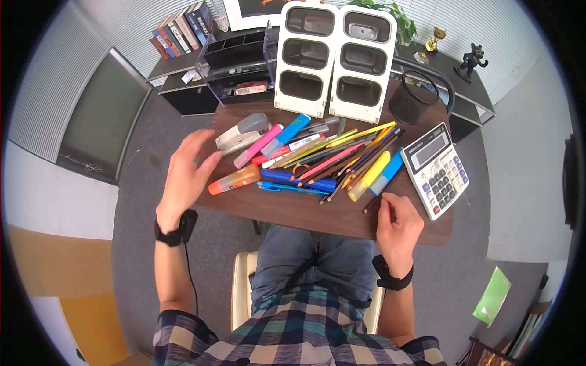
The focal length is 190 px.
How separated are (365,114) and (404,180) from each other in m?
0.151

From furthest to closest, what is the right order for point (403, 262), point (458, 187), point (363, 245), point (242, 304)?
1. point (242, 304)
2. point (363, 245)
3. point (458, 187)
4. point (403, 262)

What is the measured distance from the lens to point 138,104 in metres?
1.435

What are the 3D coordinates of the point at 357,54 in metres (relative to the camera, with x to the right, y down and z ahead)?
(0.145, -0.286, 0.329)

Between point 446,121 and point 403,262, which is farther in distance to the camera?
point 446,121

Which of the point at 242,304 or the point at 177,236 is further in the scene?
the point at 242,304

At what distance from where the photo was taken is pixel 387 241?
10.52 inches

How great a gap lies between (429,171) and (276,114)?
0.339 meters

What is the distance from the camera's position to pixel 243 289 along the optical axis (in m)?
0.579

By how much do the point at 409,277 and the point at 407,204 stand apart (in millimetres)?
146

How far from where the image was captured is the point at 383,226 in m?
0.279

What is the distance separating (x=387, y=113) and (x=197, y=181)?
15.80 inches

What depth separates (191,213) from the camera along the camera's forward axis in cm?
30.7

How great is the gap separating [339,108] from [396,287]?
361 millimetres

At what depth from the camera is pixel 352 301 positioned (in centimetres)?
43.1

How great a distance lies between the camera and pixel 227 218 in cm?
112.0

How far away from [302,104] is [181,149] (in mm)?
239

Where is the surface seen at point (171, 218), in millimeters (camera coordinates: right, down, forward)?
(-190, 56, 247)

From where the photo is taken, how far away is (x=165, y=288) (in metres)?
0.248

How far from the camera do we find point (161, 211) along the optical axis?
0.836ft

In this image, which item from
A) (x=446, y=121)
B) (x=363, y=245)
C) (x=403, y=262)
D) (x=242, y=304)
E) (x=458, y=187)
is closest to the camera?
(x=403, y=262)

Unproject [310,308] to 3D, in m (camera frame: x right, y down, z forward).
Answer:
(0.038, 0.262, 0.323)
